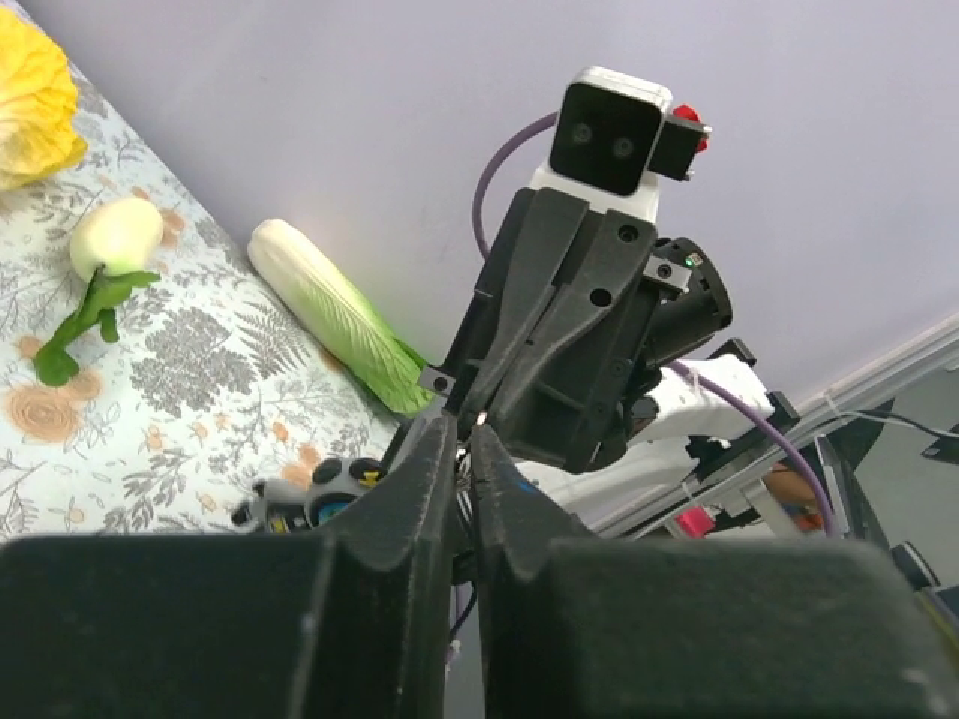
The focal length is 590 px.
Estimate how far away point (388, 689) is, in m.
0.06
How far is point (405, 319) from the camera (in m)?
0.77
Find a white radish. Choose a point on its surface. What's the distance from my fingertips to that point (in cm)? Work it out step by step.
Where the fingertips would meet: at (462, 436), depth: about 14.9 cm
White radish: at (117, 238), depth: about 47.6 cm
Ahead = object depth - fingertip depth = 47.6 - 14.9 = 32.7 cm
Right of the fingertips: about -28.5 cm
Down from the fingertips: about -12.1 cm
Total distance = sqrt(ahead^2 + right^2 + down^2) = sqrt(32.7^2 + (-28.5)^2 + (-12.1)^2) = 45.0 cm
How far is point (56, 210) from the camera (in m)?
0.52
